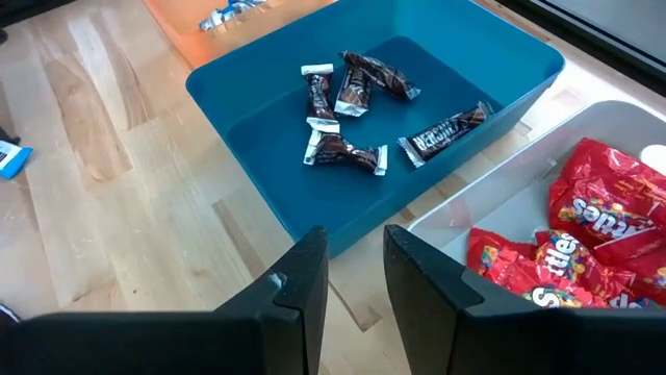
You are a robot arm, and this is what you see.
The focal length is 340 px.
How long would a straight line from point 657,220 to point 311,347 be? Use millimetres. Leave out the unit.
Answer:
255
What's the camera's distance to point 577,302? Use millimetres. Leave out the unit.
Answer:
200
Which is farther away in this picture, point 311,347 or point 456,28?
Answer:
point 456,28
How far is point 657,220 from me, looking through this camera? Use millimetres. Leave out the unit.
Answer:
212
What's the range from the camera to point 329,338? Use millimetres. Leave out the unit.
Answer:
231
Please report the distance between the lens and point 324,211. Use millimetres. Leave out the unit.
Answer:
279
